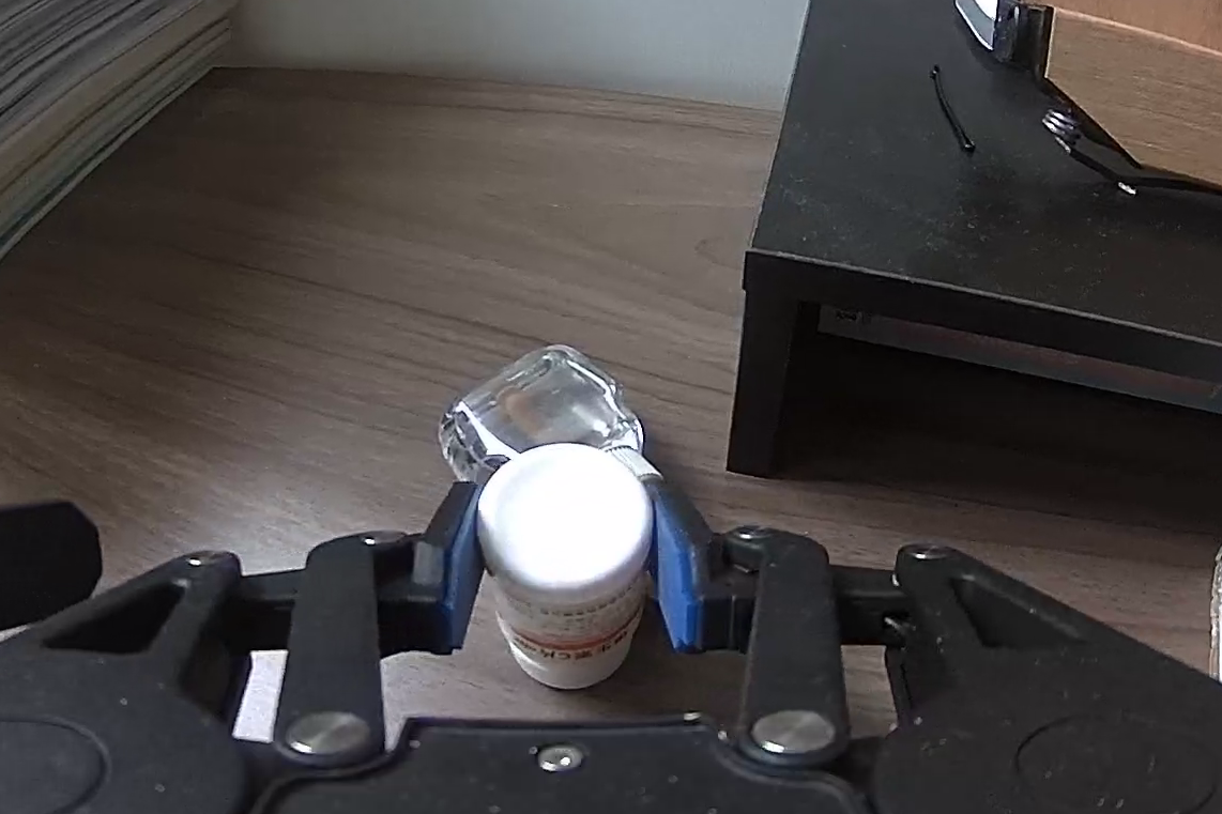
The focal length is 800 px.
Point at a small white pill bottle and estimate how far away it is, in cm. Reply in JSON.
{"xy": [564, 513], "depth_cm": 11.9}
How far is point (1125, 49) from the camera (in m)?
0.153
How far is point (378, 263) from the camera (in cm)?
29.2
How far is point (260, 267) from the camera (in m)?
0.296
